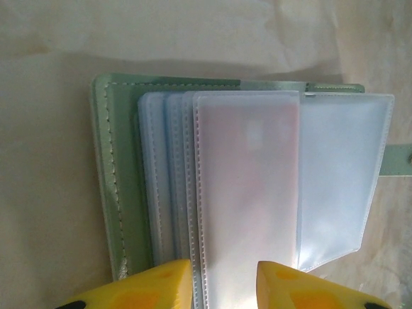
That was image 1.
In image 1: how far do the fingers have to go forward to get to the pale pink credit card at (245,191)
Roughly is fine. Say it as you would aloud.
two centimetres
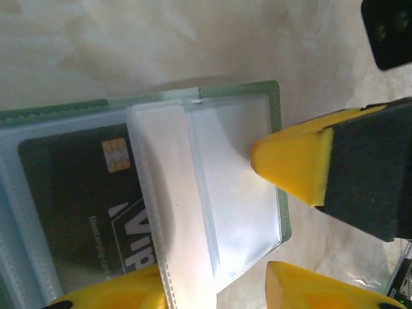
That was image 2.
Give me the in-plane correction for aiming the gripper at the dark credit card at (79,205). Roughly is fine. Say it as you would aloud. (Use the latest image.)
five centimetres left, two centimetres up
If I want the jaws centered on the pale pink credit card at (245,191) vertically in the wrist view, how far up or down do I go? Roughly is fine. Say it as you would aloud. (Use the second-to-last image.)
two centimetres up
